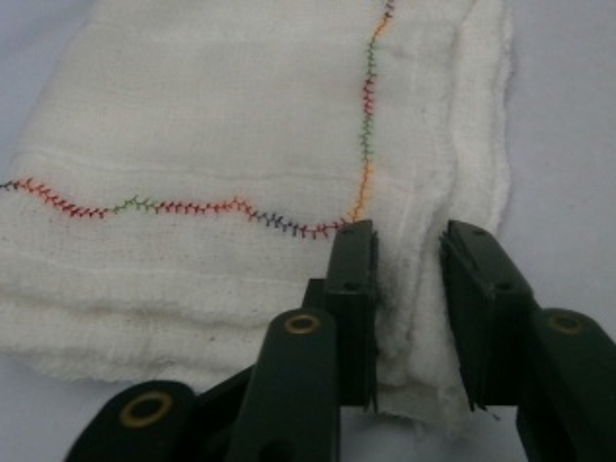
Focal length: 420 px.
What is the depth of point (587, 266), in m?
0.12
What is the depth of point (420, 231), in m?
0.09
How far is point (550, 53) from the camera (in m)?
0.15
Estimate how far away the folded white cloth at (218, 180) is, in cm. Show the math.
Physical size ≈ 11.8 cm
Endpoints: (16, 154), (501, 218)
Size in the image = √((501 − 16)² + (218 − 154)²) = 489 px
Depth = focal length × physical size ÷ size in the image = 420 × 11.8 ÷ 489 = 10.1 cm
